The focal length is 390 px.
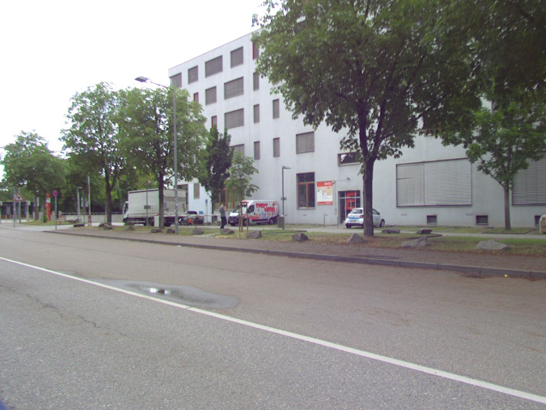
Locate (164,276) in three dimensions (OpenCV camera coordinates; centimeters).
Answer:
(-262, 168, 949)

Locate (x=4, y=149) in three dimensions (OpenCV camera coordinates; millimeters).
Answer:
(-32653, -6593, 49228)

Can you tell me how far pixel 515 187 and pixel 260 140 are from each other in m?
25.0

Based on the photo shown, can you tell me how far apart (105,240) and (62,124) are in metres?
13.2

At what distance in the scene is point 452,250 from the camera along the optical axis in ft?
37.8

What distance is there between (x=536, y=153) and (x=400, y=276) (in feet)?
62.7

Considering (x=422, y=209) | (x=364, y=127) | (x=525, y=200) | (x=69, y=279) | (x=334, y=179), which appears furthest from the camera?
(x=334, y=179)

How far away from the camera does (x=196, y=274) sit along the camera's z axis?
378 inches

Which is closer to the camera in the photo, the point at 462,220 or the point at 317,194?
the point at 462,220

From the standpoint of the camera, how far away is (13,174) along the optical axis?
4205 cm

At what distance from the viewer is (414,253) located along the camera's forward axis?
37.4ft

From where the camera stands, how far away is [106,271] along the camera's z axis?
34.4ft

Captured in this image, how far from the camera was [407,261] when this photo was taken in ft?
32.4

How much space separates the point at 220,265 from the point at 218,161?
3036cm

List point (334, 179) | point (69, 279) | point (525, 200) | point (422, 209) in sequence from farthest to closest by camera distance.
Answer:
point (334, 179) → point (422, 209) → point (525, 200) → point (69, 279)

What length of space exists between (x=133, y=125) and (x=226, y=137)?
52.2ft

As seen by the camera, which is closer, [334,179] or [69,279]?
[69,279]

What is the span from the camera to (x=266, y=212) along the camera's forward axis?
1510 inches

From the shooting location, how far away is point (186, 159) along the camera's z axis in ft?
90.5

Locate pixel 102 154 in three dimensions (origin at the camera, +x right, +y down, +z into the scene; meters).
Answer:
(-13.82, -3.99, 32.41)

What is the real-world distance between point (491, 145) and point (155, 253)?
60.6 feet

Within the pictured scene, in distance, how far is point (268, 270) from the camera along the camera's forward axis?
992 centimetres

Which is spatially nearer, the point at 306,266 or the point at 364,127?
the point at 306,266
